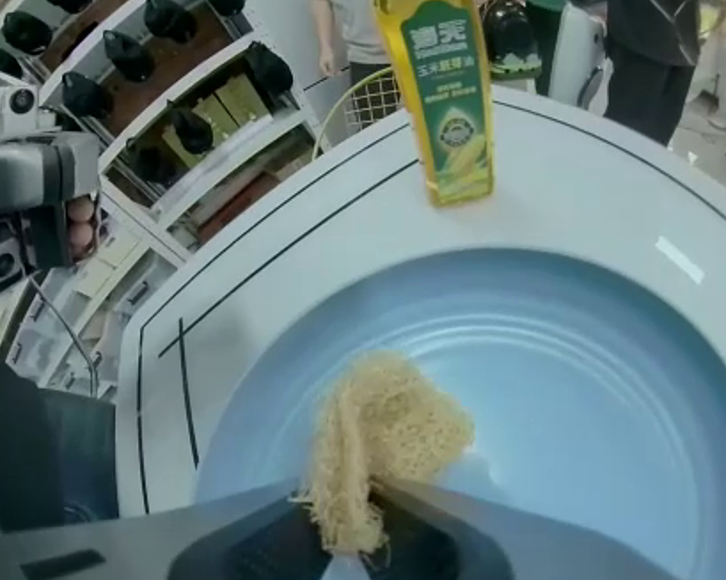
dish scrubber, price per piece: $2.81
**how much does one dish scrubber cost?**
one dish scrubber costs $2.81.

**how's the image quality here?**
brightly lit but a bit soft, with wide-angle distortion

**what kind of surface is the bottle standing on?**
it's on a white tabletop with black lines on it.

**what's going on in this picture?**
a gripper is holding a tan, fibrous loofah-like piece over a big blue basin on a white table, with a bottle of yellow oil standing behind it and shelves and people in the background.

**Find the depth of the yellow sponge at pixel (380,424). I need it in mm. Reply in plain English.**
Maybe 106 mm.

